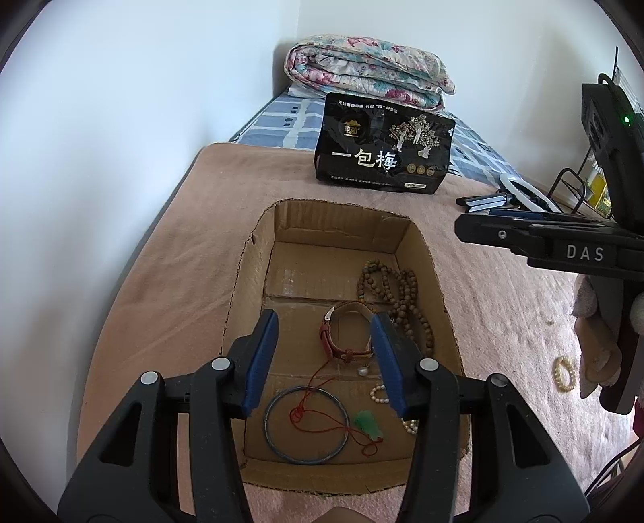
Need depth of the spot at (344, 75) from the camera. around 821 mm
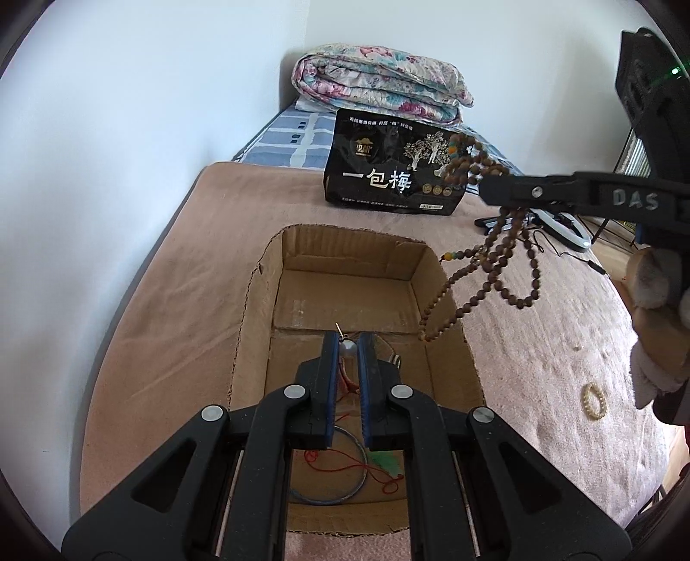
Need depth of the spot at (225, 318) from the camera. around 245 mm
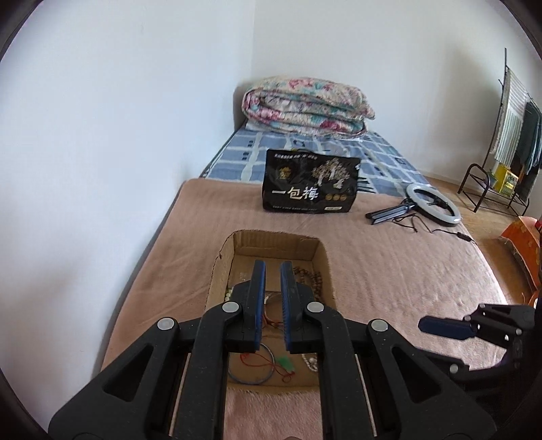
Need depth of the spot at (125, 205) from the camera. around 319 mm
